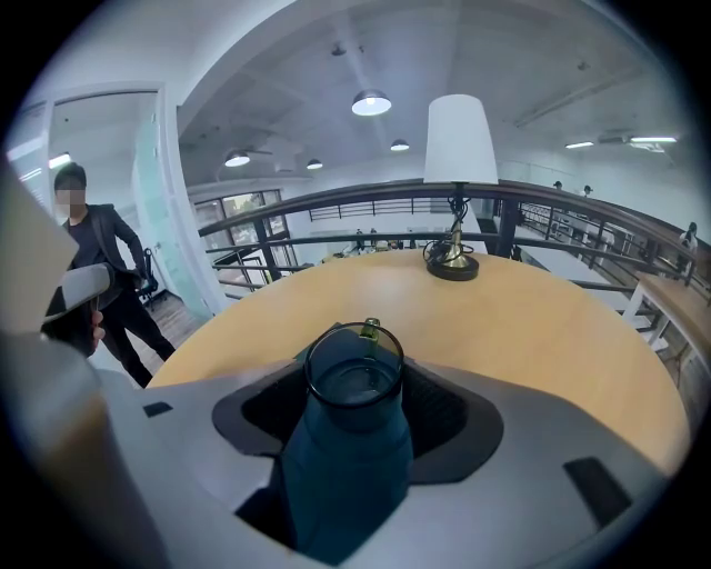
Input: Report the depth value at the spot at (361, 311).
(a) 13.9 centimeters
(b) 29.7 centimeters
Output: b
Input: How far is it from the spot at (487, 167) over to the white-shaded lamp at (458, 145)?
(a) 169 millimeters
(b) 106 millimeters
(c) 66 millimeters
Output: c
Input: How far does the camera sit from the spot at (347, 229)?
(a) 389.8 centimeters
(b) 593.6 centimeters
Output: b
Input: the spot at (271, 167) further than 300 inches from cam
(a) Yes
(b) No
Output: b
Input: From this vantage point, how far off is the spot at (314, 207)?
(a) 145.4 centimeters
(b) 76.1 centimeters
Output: b
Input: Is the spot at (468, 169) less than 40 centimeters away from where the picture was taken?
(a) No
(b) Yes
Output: b
